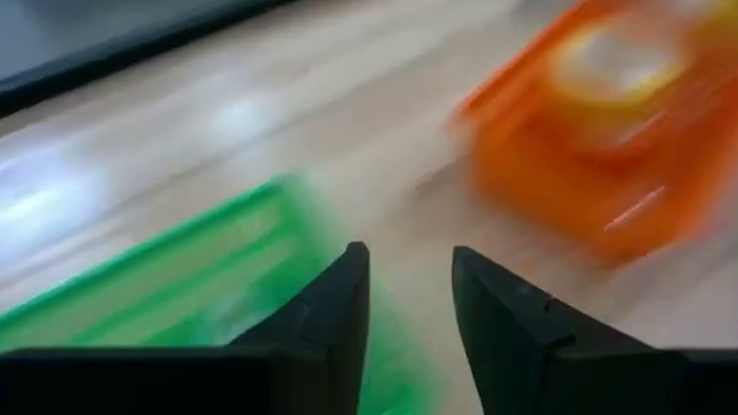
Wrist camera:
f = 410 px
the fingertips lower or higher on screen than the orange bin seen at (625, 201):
Lower.
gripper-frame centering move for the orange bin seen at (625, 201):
Right 12.9 centimeters; down 2.7 centimeters.
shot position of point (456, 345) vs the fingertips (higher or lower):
Lower.
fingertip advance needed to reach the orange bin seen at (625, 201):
11.4 centimeters.
